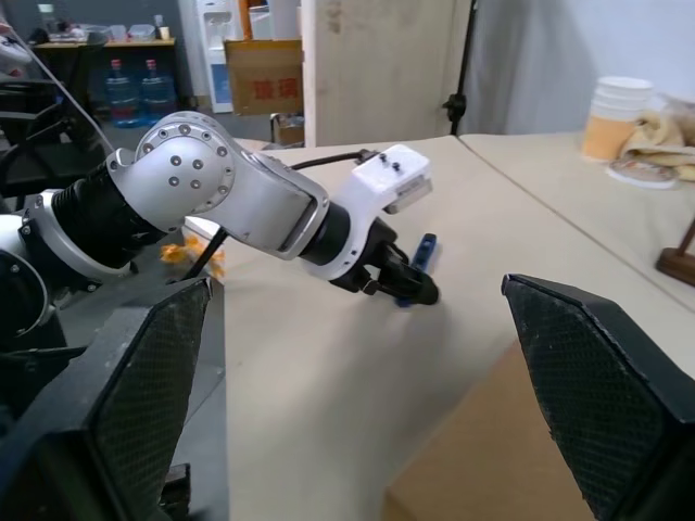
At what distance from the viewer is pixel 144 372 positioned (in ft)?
0.22

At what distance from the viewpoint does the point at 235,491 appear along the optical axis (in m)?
0.24

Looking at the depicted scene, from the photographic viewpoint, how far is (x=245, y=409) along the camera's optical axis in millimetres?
290

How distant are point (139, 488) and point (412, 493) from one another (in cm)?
15.4

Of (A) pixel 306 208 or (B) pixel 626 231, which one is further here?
(B) pixel 626 231

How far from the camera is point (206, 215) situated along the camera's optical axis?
0.27 meters

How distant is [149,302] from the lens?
0.08 m

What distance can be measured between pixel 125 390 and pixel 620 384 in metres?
0.07

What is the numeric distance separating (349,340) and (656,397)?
0.29 meters

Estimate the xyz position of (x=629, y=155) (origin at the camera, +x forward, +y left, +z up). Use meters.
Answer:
(0.658, -0.455, 0.160)

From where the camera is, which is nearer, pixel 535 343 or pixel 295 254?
pixel 535 343

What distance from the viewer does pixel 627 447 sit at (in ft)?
0.20

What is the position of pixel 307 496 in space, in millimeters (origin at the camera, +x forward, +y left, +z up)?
(241, 18, -136)

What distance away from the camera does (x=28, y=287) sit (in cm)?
25.4

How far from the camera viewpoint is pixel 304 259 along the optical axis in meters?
0.32

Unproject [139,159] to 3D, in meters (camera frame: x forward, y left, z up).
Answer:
(0.246, 0.116, 0.057)

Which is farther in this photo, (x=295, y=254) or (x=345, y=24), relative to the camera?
(x=345, y=24)

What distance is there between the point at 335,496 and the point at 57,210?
0.777ft

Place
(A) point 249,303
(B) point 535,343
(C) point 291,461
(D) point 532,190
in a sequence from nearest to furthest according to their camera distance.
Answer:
(B) point 535,343, (C) point 291,461, (A) point 249,303, (D) point 532,190

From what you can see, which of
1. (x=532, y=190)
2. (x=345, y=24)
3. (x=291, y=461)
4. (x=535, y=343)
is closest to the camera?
(x=535, y=343)

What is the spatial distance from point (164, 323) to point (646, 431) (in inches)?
3.05

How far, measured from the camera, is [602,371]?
67 mm

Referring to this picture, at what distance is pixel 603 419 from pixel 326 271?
0.26 metres
